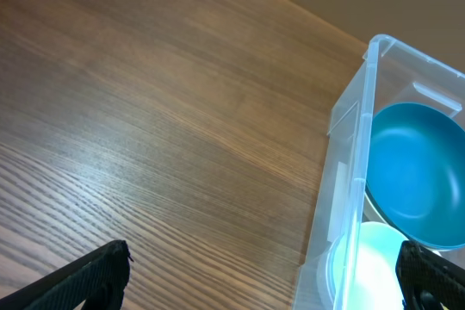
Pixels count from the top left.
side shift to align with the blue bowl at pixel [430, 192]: 248 mm to the right
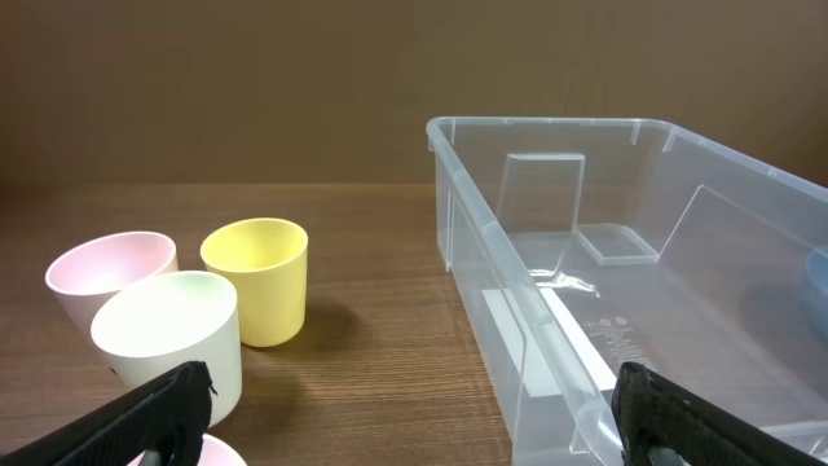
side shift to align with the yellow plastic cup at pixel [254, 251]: 133 mm to the left
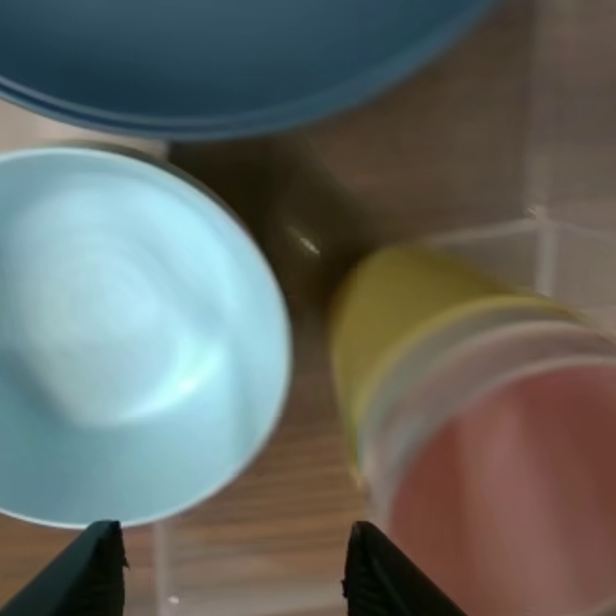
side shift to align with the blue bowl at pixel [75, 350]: 65 mm to the left
